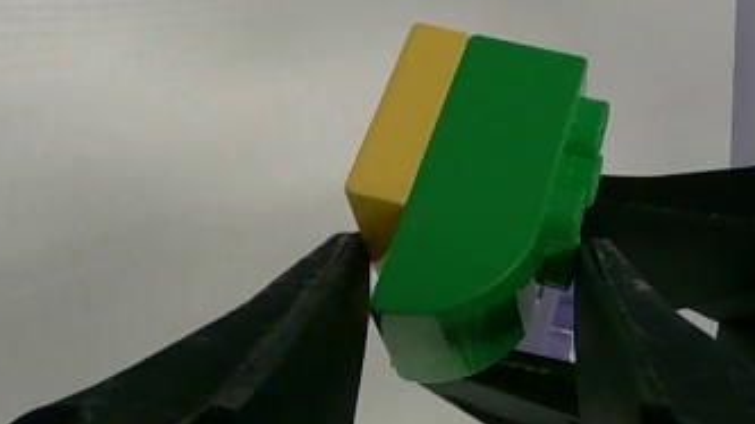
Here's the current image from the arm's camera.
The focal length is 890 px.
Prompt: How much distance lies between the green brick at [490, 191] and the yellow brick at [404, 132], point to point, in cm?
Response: roughly 1.6cm

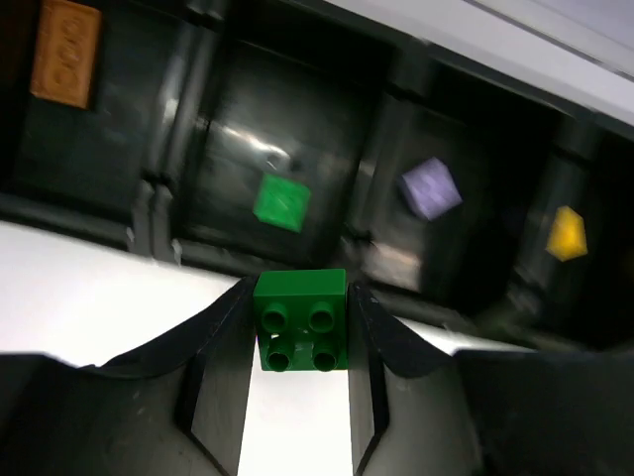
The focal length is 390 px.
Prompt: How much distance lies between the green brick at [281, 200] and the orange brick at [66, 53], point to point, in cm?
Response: roughly 17.1cm

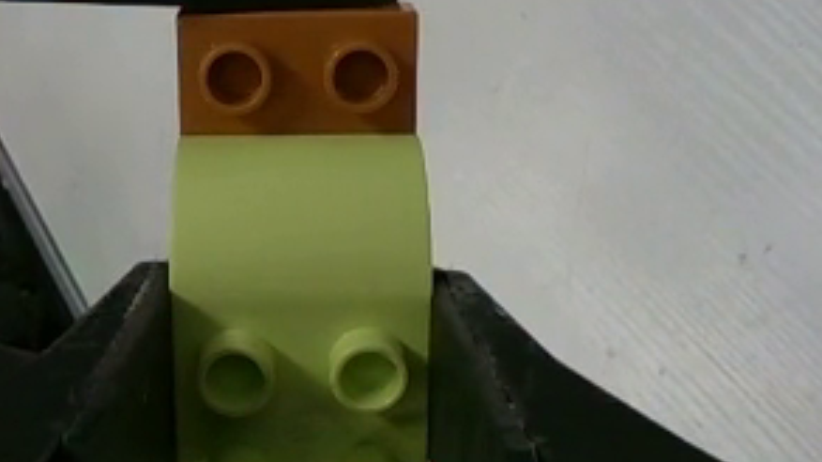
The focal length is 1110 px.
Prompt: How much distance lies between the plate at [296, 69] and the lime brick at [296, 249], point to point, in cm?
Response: roughly 2.4cm

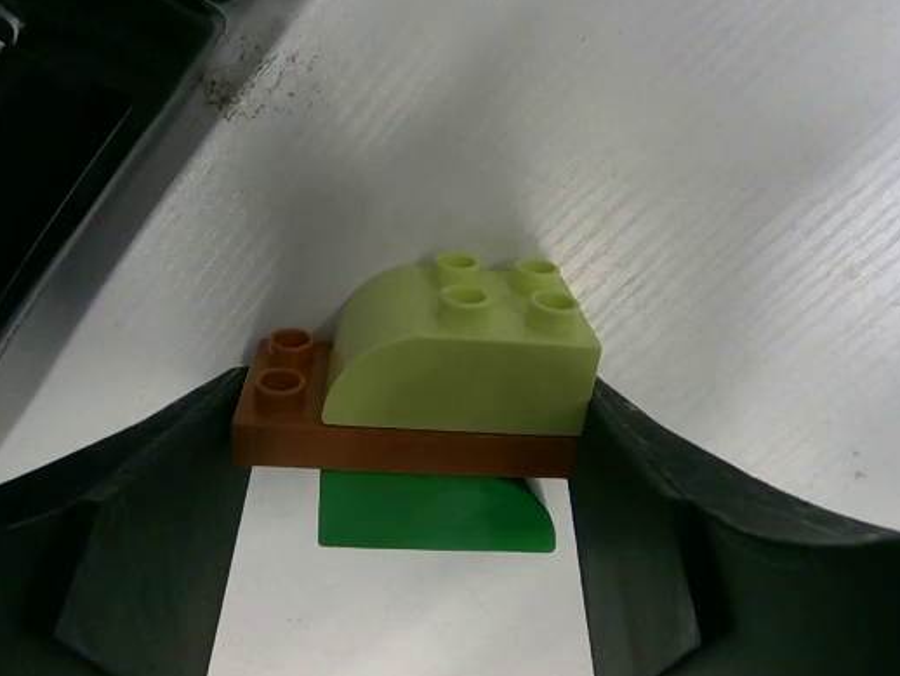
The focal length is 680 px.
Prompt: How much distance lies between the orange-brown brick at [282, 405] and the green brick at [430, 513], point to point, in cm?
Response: roughly 3.5cm

